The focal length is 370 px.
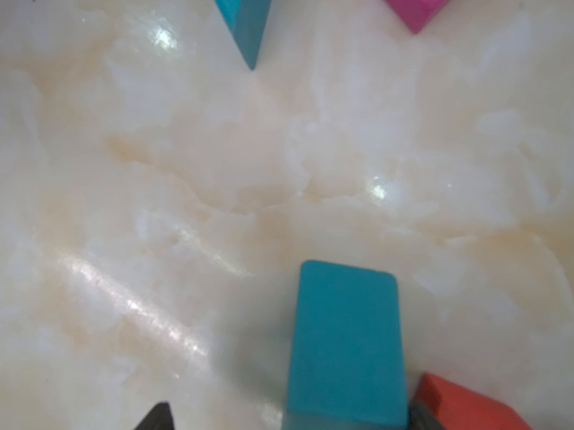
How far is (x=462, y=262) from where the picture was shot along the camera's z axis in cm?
11.3

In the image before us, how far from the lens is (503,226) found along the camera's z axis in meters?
0.11

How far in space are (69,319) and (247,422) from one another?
0.07 m

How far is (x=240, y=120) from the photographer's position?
0.11m

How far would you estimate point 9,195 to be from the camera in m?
0.12

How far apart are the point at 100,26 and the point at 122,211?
0.178 ft

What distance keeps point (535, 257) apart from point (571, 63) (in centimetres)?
5.5

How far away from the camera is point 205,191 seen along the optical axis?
0.12 metres

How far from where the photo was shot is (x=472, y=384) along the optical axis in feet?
0.38

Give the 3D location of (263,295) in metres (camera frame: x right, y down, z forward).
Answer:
(-0.007, 0.024, 0.117)

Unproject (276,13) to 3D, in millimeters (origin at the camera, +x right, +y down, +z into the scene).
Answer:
(-3, -57, 112)

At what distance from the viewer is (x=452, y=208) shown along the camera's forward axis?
112 mm

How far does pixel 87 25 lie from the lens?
115mm

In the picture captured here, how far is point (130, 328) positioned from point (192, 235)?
0.117ft

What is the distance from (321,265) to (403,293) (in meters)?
0.03

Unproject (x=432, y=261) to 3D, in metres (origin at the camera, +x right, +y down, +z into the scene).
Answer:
(0.045, 0.013, 0.113)

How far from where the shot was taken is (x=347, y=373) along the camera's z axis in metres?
0.09

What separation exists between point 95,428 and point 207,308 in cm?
5.5
